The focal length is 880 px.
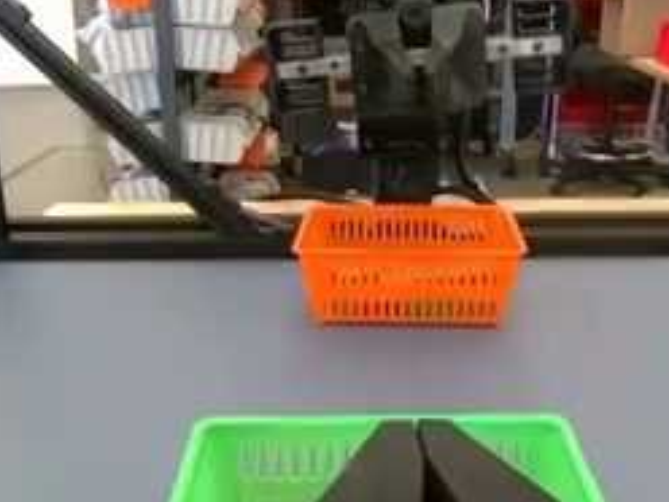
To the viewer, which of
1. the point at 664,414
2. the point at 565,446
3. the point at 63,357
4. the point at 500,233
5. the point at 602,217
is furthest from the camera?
the point at 602,217

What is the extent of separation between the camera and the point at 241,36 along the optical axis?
2.86 m

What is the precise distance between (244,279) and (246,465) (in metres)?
0.33

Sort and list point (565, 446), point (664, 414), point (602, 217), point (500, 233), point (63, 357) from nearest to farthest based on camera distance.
point (565, 446)
point (664, 414)
point (63, 357)
point (500, 233)
point (602, 217)

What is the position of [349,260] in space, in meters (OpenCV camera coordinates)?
(0.009, 0.007, 0.563)

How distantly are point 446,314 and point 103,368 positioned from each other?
22.2 cm

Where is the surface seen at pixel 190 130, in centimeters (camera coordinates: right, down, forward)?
(-47.6, -39.1, 289.4)

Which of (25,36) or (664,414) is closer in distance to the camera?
(664,414)

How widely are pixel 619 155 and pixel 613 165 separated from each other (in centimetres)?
7.9

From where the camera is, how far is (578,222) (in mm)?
764

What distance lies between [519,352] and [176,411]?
21.7 cm

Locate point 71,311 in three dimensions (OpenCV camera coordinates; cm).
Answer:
(-18.9, 4.4, 62.4)

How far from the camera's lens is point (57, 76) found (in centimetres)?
69.5

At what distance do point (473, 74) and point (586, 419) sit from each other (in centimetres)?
20.9

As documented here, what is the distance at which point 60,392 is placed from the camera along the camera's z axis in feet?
1.64

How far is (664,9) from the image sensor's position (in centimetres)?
268.2

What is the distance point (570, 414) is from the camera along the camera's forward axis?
1.548 feet

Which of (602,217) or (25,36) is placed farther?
(602,217)

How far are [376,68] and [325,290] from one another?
147 mm

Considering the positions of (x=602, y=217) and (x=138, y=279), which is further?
(x=602, y=217)

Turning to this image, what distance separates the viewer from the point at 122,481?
0.41 m

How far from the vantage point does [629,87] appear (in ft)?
13.66

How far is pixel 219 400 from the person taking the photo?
0.49 m
